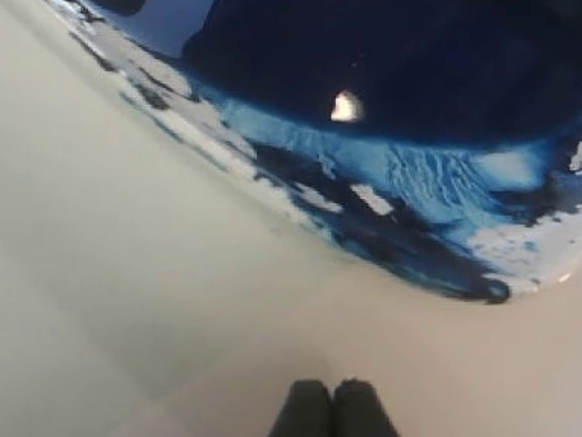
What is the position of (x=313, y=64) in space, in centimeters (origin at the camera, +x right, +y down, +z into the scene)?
(0.5, -3.4, 16.4)

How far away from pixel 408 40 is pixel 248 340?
0.291 feet

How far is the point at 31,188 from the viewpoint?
0.432 ft

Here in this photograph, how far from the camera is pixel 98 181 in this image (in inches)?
5.39

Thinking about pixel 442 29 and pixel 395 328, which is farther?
pixel 442 29

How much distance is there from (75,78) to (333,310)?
0.218 feet

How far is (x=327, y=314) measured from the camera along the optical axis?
0.461 ft

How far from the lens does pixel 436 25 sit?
18.8 centimetres

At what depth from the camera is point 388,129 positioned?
0.531ft

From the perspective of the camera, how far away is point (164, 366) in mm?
124

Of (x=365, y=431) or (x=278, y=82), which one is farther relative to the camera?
(x=278, y=82)

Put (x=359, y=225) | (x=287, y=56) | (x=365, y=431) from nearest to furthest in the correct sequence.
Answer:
(x=365, y=431), (x=359, y=225), (x=287, y=56)

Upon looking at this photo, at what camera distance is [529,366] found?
0.152m

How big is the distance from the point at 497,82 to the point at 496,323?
0.064 m

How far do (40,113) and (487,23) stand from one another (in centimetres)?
11.6

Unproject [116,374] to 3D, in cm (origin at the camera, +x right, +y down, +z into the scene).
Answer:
(-2.8, 2.5, 12.0)

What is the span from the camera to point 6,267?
0.123 m

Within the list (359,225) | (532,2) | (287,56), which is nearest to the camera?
(359,225)

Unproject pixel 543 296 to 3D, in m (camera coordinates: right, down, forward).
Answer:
(0.056, 0.017, 0.163)

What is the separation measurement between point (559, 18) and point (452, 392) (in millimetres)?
118

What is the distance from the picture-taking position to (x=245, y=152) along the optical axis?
0.133 meters

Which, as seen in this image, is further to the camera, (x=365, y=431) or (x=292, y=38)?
(x=292, y=38)
